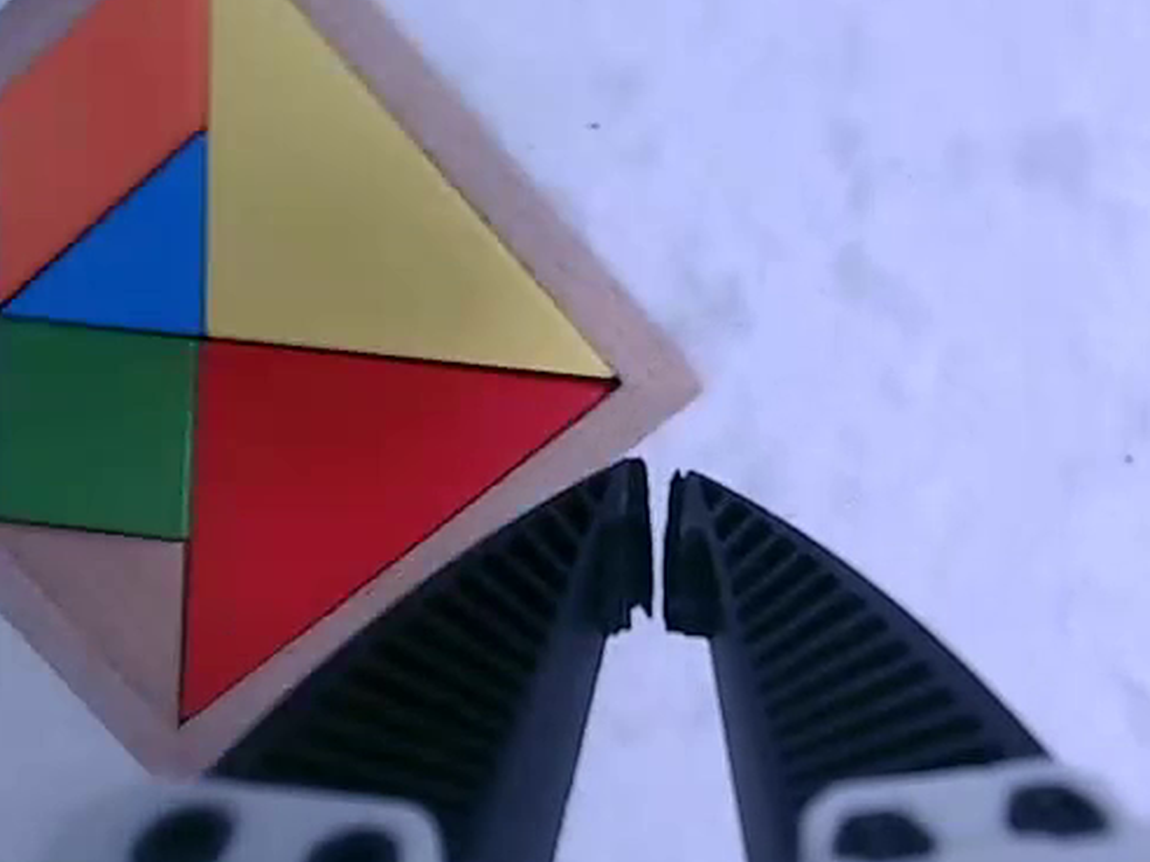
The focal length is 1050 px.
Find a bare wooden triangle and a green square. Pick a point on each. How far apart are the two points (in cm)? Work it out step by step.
Bare wooden triangle: at (80, 596), depth ≈ 18.0 cm
Green square: at (89, 428), depth ≈ 17.5 cm
Offset in the image plane ≈ 2.9 cm
Depth offset = 18.0 - 17.5 = 0.5 cm
Total distance = √(offset in the image plane² + depth offset²) = √(2.9² + 0.5²) = 2.9 cm
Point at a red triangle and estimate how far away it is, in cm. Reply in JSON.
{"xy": [321, 475], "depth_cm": 17.7}
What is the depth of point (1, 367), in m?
0.174
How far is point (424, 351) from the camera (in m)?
0.172
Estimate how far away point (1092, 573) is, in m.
0.188
